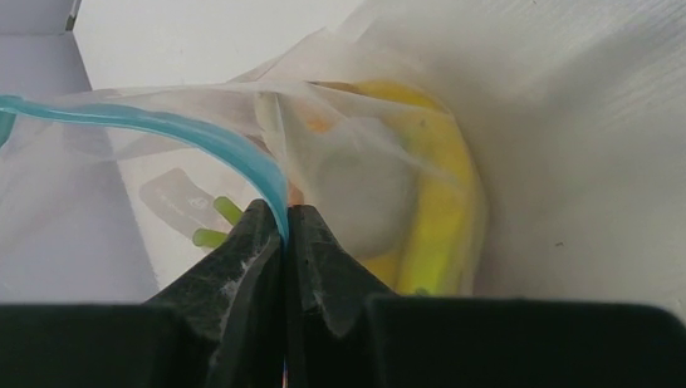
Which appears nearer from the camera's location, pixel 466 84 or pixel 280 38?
pixel 466 84

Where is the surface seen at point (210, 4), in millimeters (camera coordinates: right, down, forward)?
(-126, -180, 493)

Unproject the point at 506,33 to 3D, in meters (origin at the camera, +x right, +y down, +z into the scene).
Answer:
(0.085, -0.085, 0.287)

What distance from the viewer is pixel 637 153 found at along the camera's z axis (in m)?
0.256

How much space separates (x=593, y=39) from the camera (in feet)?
0.845

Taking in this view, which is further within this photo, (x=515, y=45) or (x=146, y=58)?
(x=146, y=58)

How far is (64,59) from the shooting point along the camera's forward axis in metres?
0.832

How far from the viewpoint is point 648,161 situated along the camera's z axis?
0.254m

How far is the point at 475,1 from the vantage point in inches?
11.64

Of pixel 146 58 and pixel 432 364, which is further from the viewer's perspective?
pixel 146 58

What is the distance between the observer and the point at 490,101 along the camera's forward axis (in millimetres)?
304

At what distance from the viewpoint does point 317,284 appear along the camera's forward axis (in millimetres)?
91

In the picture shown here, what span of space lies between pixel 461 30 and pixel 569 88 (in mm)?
69

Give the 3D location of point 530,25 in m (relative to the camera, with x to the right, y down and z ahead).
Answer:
(0.094, -0.086, 0.278)

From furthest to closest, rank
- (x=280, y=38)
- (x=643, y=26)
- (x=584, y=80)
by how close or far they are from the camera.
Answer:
1. (x=280, y=38)
2. (x=584, y=80)
3. (x=643, y=26)

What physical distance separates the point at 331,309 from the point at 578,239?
241 mm

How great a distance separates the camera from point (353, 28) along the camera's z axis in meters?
0.366

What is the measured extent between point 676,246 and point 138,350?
27.2 cm

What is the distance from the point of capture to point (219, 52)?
49.8 centimetres

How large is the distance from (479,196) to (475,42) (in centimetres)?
8.5

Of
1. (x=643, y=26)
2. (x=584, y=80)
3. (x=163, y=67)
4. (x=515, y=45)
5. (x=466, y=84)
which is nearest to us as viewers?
(x=643, y=26)

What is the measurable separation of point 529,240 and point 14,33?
841mm
